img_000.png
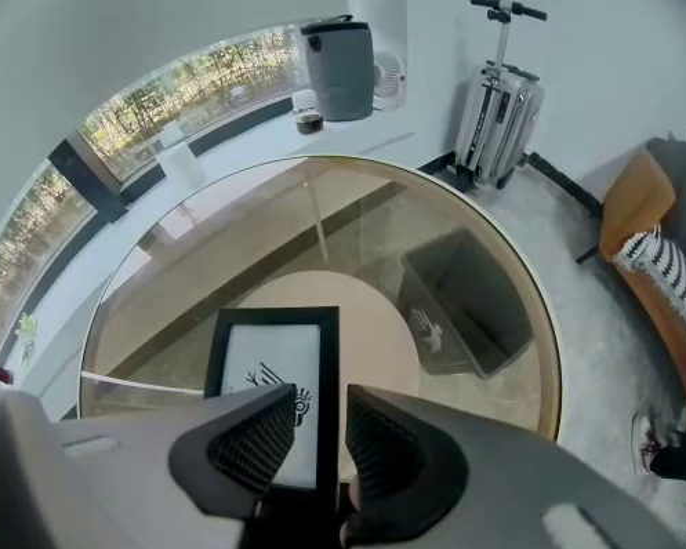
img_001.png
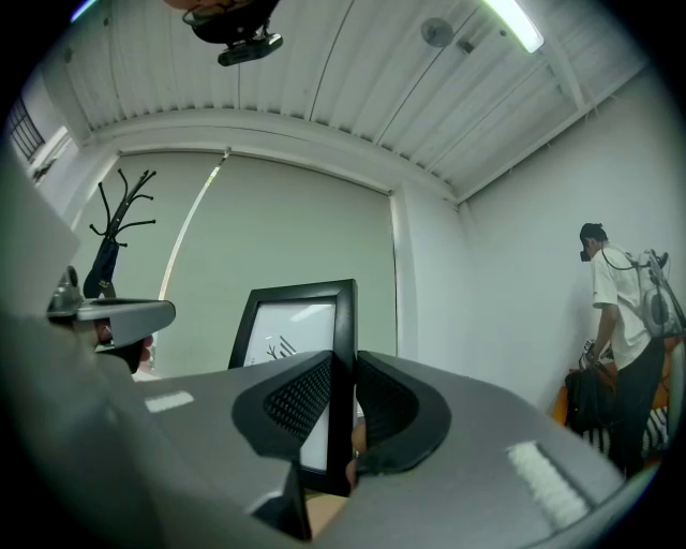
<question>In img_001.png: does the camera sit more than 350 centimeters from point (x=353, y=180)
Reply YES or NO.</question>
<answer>NO</answer>
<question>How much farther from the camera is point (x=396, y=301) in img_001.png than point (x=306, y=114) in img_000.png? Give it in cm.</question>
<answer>81.4 centimeters</answer>
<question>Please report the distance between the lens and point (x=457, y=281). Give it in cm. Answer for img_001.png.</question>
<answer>About 135.0 centimeters</answer>
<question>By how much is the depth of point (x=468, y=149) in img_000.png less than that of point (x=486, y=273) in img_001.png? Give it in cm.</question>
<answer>67.9 centimeters</answer>
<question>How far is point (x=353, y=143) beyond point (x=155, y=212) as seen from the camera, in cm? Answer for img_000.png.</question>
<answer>About 15.0 centimeters</answer>
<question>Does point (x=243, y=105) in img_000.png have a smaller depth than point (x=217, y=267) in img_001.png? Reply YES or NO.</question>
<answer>YES</answer>
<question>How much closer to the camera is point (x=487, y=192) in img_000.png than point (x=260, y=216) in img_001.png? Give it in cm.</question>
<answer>16.4 centimeters</answer>
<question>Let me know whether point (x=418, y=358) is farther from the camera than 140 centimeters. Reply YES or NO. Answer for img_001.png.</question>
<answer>NO</answer>
